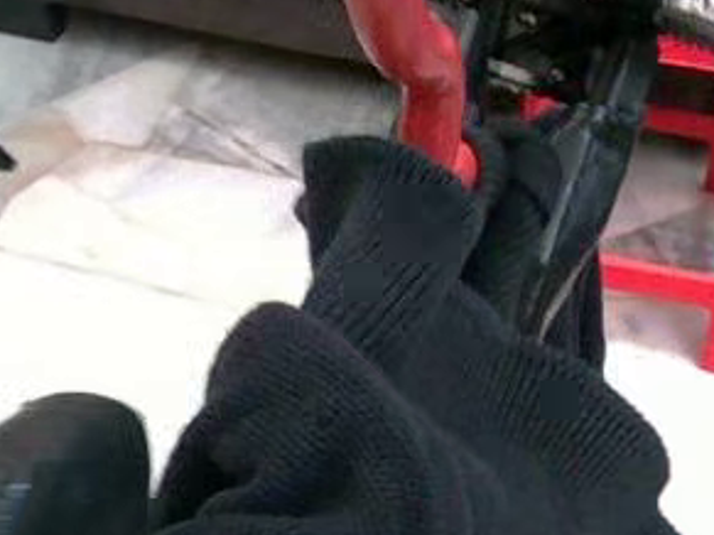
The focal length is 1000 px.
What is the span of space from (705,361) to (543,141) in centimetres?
100.5

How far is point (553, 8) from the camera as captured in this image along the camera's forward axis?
0.662 feet

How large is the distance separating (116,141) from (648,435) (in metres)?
1.320

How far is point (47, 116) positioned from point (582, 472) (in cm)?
137.5

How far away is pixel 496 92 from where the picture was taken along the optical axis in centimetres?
21.5

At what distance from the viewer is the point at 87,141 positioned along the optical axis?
1395 mm

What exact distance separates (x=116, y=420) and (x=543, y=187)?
10.9cm

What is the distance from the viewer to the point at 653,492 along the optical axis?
15.9 cm

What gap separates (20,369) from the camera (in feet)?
3.620

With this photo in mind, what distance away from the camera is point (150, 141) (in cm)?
141.3

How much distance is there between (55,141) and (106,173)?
9.4cm

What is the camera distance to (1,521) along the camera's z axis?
0.222 feet

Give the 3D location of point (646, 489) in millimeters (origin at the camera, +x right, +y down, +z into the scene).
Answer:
(47, 36, 157)

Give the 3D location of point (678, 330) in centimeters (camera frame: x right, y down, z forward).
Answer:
(38.2, 7.5, 115.7)

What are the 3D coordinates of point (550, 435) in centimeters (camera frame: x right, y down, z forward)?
(3.0, 2.6, 14.8)

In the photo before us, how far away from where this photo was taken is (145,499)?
9.6 centimetres

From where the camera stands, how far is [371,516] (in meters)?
0.098
